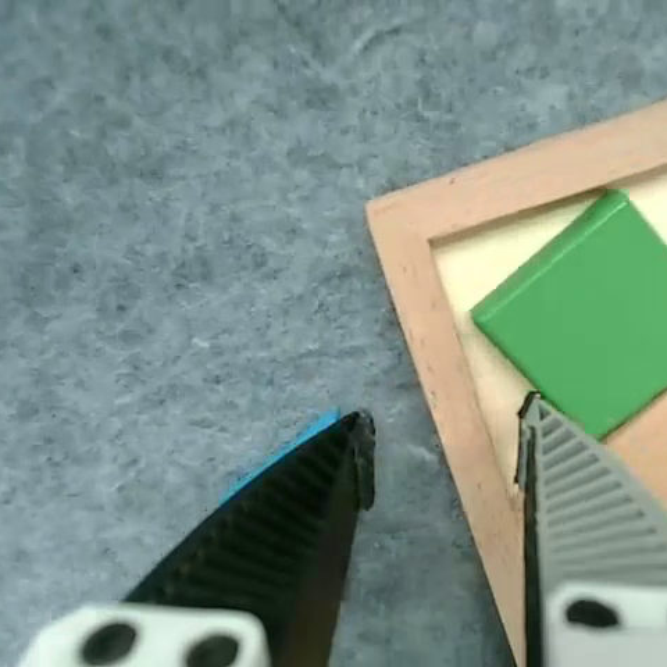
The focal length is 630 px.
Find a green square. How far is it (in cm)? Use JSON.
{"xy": [603, 318], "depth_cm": 11.5}
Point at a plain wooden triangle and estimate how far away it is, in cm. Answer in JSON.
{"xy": [655, 443], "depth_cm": 12.2}
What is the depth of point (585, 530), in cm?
8.5
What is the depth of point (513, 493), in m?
0.14
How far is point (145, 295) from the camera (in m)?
0.13
